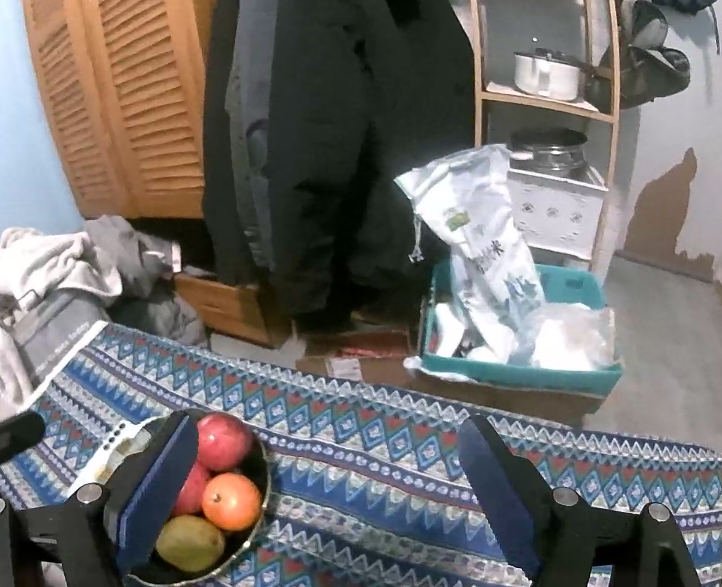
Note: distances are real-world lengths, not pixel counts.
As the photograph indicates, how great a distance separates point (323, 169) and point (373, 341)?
0.478 m

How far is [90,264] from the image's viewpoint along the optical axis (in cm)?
63.2

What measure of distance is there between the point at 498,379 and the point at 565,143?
1.826 ft

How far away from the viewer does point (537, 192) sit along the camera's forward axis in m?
0.659

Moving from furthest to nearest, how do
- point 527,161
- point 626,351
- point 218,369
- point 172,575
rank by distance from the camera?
point 626,351
point 527,161
point 218,369
point 172,575

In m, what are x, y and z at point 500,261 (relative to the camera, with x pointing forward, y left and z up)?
(0.628, -0.249, 0.059)

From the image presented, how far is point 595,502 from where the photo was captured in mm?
328

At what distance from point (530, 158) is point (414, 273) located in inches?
15.33

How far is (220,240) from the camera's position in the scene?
2.423ft

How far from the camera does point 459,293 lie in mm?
613

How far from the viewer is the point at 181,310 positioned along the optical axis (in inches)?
40.59

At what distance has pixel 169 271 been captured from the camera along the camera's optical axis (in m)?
1.014

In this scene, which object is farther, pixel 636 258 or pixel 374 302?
pixel 636 258

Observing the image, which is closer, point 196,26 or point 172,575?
point 172,575

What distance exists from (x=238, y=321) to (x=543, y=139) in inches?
37.07

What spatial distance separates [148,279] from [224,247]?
1.094ft

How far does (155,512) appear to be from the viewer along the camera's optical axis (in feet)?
0.227

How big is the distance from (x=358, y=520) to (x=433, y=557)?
0.093 m

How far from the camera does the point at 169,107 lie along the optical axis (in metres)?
0.674

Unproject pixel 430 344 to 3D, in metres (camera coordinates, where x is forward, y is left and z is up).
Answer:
(0.633, -0.121, -0.087)

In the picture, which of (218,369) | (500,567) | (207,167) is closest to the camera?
(500,567)

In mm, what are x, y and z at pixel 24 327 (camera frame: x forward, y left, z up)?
(479, 627, -49)

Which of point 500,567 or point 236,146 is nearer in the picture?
point 500,567
